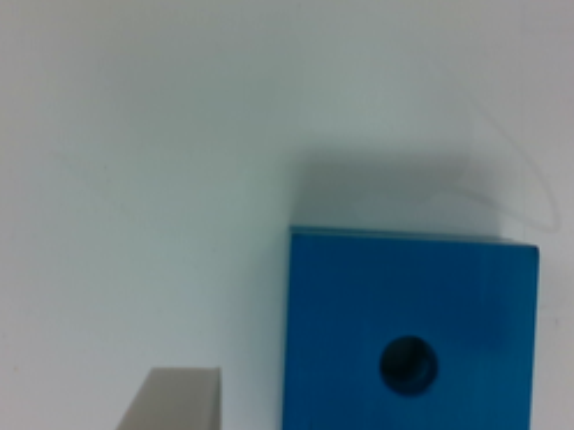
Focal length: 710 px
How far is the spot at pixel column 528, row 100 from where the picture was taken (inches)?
~9.7 in.
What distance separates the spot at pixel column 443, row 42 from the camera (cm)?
~24.4 cm.
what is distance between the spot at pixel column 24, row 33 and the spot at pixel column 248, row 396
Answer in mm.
~146 mm.
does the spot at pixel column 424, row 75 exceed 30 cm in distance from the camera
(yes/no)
No.
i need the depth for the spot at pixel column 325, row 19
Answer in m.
~0.242 m.
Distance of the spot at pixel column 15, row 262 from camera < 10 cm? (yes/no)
No.
